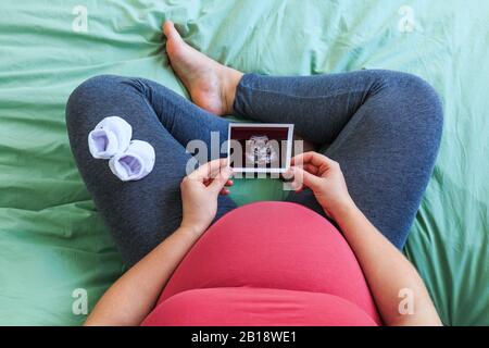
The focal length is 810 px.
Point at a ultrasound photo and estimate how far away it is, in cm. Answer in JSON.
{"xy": [260, 147], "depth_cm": 159.0}
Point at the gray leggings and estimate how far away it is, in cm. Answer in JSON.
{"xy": [317, 110], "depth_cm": 163.6}
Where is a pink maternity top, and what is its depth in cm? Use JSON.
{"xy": [268, 274], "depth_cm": 124.0}
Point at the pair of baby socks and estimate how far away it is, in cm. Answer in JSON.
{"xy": [121, 149], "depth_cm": 146.9}
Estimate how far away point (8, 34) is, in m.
1.78
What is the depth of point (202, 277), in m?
1.27
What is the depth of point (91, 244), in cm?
160.7
